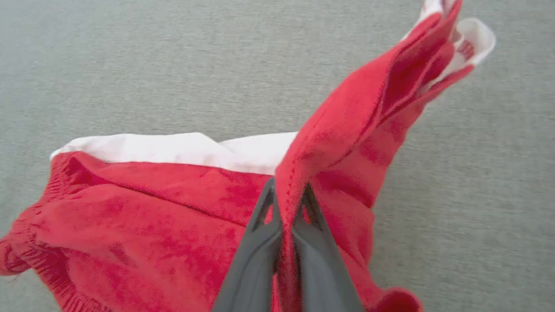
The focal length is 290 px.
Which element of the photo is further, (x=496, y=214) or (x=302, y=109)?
(x=302, y=109)

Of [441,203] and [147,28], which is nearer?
[441,203]

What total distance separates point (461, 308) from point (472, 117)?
0.107 meters

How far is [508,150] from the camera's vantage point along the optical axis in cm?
15.5

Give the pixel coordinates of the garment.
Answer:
[146,215]

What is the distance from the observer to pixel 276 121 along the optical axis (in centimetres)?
20.7

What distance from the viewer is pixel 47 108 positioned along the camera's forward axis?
306 millimetres

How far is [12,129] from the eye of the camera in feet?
1.015

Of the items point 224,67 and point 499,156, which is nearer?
point 499,156

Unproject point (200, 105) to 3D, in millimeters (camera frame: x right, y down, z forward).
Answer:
(-60, -39, 239)

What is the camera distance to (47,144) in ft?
0.903

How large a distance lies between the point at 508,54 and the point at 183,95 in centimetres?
23.7

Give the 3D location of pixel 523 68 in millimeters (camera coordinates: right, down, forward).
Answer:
(154, -55, 178)

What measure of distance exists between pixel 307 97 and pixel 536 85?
140 mm

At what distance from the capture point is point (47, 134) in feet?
0.931

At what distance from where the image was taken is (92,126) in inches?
10.52

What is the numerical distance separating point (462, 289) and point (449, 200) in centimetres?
4.4

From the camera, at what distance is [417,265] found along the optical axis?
0.140 m
